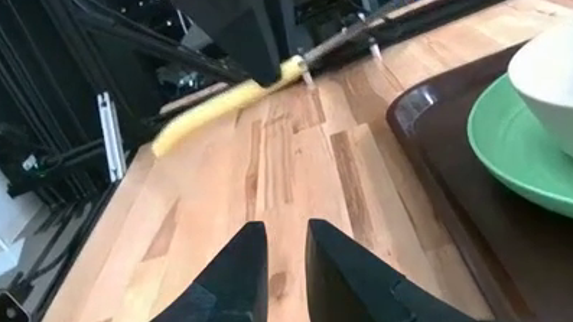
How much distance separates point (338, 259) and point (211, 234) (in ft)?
1.29

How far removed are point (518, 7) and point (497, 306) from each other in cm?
52.7

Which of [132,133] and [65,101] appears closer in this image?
[132,133]

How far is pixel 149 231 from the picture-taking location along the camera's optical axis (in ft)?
1.69

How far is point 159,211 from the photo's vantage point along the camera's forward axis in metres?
0.55

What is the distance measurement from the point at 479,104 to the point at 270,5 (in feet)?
0.76

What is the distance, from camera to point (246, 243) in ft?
0.30

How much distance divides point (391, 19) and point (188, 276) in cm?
54.6

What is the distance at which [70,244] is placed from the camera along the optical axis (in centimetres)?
55.9

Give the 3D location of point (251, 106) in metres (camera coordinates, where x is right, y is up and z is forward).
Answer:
(-0.057, 0.088, 0.748)

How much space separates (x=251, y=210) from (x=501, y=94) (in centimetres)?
24.8

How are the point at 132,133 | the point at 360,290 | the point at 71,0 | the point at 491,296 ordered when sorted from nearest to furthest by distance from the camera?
the point at 360,290
the point at 491,296
the point at 71,0
the point at 132,133

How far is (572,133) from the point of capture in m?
0.30

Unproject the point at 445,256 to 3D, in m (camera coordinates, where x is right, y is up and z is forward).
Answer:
(0.108, -0.065, 0.333)

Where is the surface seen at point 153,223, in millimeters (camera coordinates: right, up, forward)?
(-154, -72, 528)

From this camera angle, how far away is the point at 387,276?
0.08 metres

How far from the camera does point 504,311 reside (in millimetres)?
270

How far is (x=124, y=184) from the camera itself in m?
0.67

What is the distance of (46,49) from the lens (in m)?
2.58

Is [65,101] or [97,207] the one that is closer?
[97,207]

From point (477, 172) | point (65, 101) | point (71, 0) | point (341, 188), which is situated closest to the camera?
point (477, 172)

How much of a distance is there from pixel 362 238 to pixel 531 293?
0.413 feet

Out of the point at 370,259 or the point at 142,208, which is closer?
the point at 370,259
